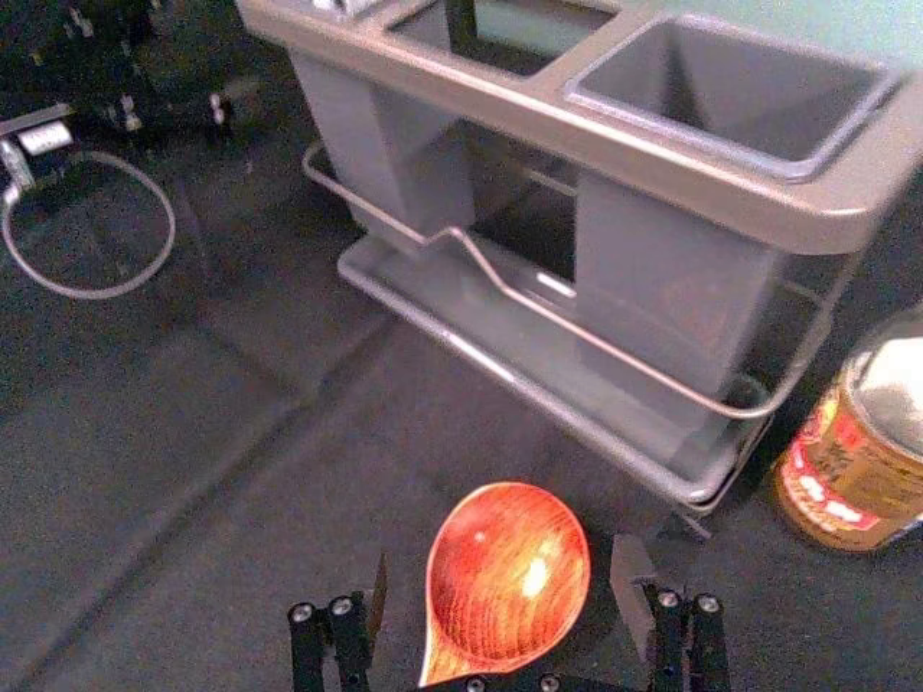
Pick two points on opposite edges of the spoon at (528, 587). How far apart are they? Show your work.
Physical size: about 6.1 cm
Opposite edges: (428, 581), (587, 591)
Size in pixels = sqrt((587 - 428)^2 + (591 - 581)^2) = 159 px
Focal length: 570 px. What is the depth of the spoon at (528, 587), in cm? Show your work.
Depth = focal length * physical size / size in pixels = 570 * 6.1 / 159 = 21.9 cm
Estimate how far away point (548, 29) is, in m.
0.188
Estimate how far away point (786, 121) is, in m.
0.155
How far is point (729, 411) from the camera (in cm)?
17.8
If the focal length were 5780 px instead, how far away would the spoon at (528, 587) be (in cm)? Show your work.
Depth = focal length * physical size / size in pixels = 5780 * 6.1 / 159 = 221.7 cm
